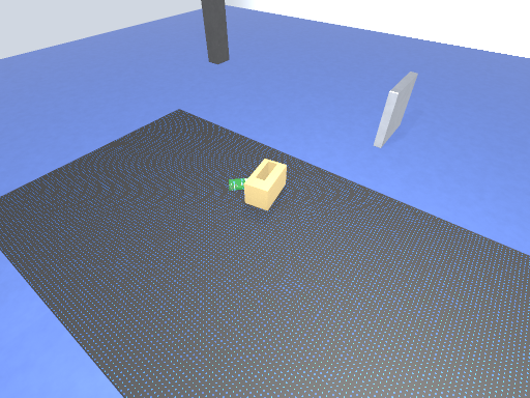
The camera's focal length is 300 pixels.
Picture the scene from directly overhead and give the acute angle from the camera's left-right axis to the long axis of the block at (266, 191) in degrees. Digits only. 64
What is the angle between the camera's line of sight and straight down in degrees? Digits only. 46
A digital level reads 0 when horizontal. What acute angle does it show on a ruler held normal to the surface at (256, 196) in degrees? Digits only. 0
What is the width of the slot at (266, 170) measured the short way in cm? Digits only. 2.8
